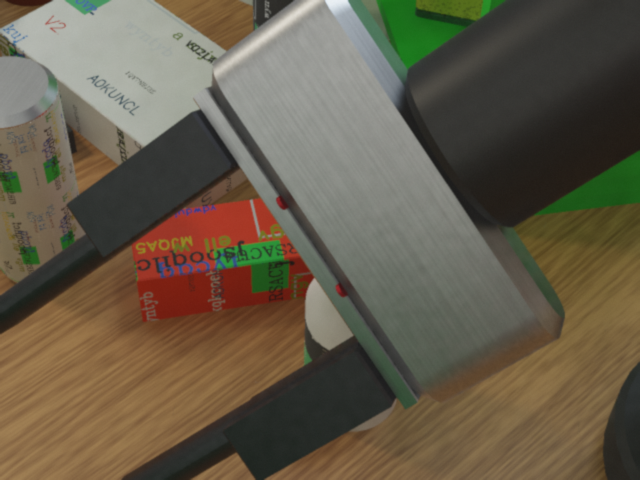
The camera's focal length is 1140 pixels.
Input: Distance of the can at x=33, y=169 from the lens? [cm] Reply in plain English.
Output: 58.4 cm or so.
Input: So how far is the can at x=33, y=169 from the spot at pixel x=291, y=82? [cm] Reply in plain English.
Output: Around 27.1 cm.
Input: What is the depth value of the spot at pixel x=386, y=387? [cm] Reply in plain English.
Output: About 36.8 cm from the camera.
